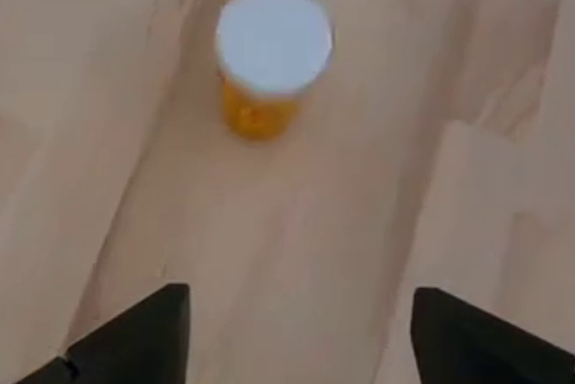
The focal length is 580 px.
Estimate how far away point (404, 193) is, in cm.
28.7
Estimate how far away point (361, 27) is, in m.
0.303
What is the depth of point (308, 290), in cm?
27.2
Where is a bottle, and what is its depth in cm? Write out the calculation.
Location: (272, 56)
Endpoints: (218, 62), (327, 62)
Span in the image = 327 − 218 = 109 px
True span ≈ 4.2 cm
Distance = focal length × true span ÷ span in the image = 580 × 4.2 ÷ 109 = 22.3 cm
